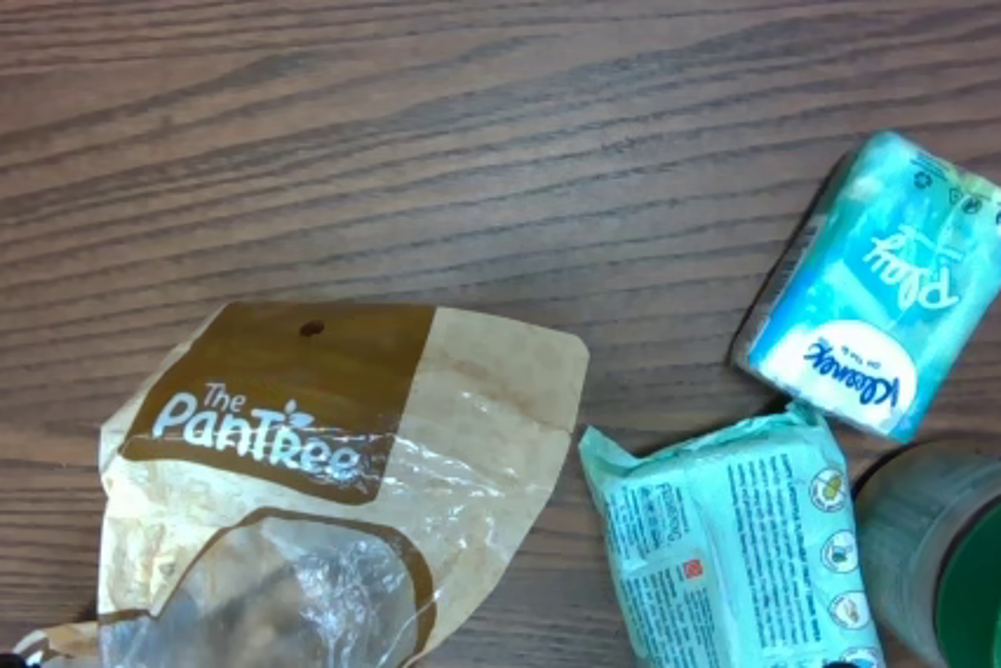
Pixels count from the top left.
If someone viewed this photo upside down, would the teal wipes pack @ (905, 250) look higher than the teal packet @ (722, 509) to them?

no

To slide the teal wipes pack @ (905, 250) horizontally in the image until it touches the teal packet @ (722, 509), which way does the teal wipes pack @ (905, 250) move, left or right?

left

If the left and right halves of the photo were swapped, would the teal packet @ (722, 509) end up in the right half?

no

